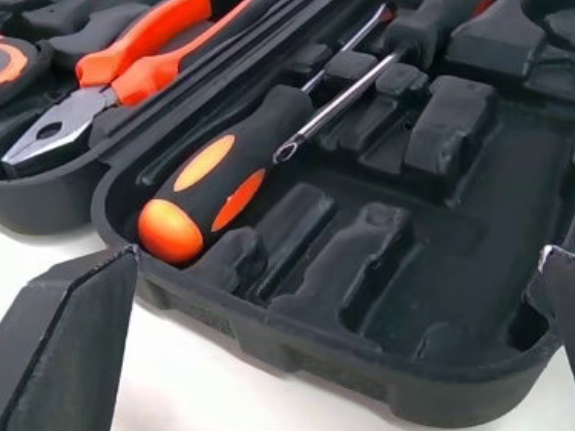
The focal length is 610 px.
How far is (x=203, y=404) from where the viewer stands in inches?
6.03

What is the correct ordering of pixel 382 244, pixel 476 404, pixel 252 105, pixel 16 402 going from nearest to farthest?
pixel 16 402 < pixel 476 404 < pixel 382 244 < pixel 252 105

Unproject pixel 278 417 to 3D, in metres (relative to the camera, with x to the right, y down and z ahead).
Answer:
(-0.002, 0.050, 0.149)

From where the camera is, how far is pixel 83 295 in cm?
7.9

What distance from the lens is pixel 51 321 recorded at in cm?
7.0

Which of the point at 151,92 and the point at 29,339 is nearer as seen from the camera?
the point at 29,339

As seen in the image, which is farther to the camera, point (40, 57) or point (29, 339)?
point (40, 57)

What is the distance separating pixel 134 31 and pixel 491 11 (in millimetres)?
151

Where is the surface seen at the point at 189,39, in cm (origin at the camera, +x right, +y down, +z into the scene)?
(-4.2, -7.5, 26.0)

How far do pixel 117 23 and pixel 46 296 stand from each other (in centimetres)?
21.6

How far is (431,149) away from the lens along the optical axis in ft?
0.640

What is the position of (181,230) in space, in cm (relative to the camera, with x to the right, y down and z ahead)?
(-3.0, 0.5, 17.5)

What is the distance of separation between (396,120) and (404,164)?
0.027 metres

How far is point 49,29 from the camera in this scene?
0.886 ft

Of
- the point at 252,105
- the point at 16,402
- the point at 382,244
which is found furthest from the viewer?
the point at 252,105

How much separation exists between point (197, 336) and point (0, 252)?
0.079m

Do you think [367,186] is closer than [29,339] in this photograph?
No

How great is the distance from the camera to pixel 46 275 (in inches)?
3.20

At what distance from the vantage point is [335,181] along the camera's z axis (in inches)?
8.07

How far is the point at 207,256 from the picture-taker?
16.6 cm

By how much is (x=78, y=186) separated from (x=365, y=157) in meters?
0.094

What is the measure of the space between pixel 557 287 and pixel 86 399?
0.074 m

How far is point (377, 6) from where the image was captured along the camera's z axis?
0.936 ft
